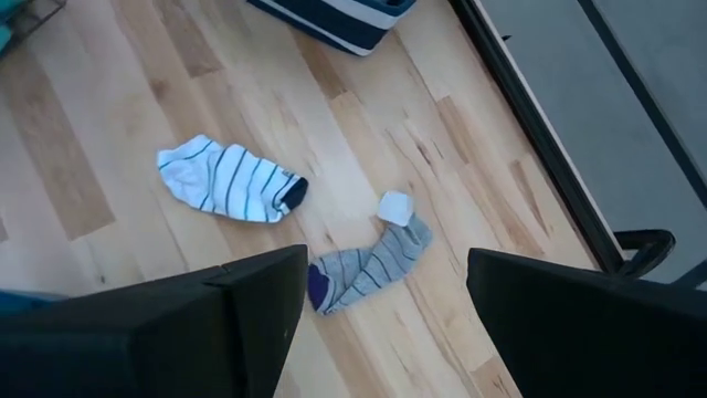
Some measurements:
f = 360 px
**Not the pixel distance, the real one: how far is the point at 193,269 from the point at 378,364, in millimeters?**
225 millimeters.

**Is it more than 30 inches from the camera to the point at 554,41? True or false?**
True.

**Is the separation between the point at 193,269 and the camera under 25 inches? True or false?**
True.

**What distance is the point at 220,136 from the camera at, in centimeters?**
40.9 centimeters.

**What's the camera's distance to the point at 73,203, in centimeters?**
36.7 centimeters.

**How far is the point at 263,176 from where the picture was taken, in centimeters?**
39.7 centimeters.

